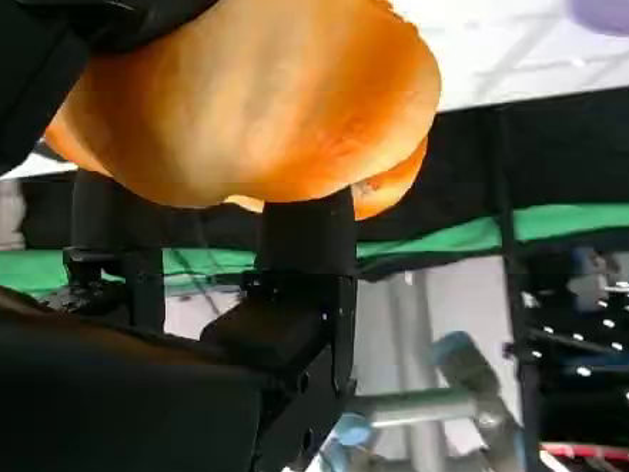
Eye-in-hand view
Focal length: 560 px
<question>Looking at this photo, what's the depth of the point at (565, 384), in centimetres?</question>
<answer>503.9 centimetres</answer>
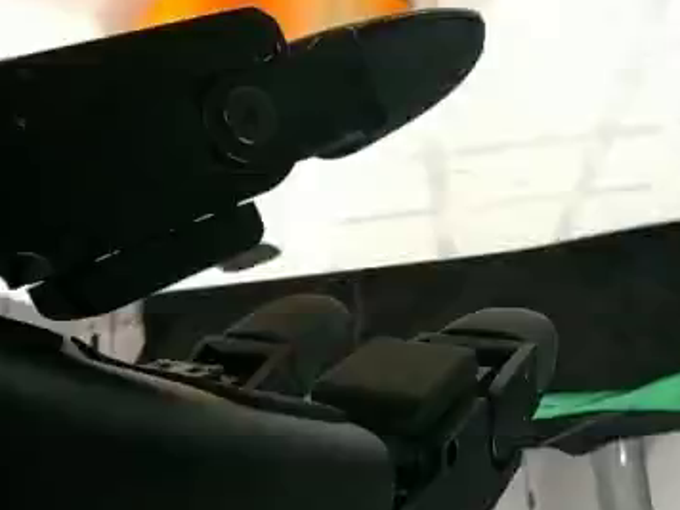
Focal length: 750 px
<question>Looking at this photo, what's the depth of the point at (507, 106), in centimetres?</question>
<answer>34.1 centimetres</answer>
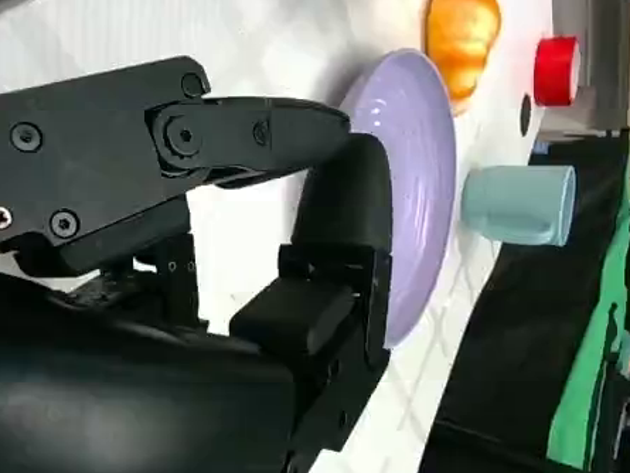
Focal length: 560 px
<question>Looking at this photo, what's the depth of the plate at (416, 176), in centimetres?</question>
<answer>42.8 centimetres</answer>
